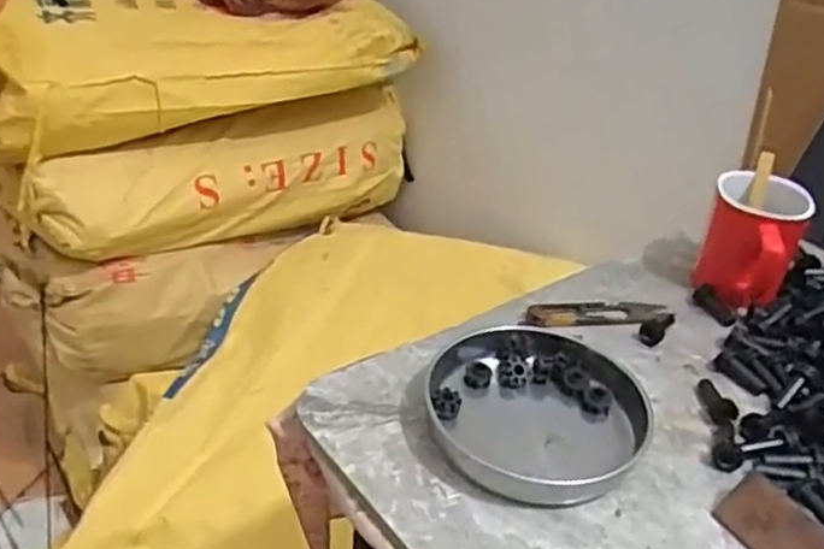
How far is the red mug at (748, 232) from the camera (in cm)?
64.1
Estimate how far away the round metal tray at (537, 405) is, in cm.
50.8
